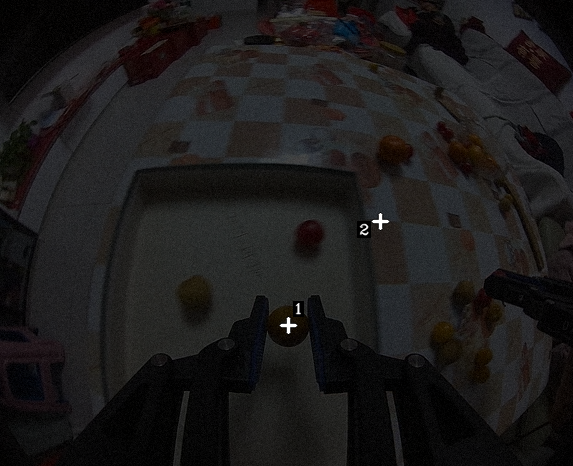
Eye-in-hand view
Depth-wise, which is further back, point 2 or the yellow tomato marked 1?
point 2
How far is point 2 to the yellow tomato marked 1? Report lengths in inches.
6.1
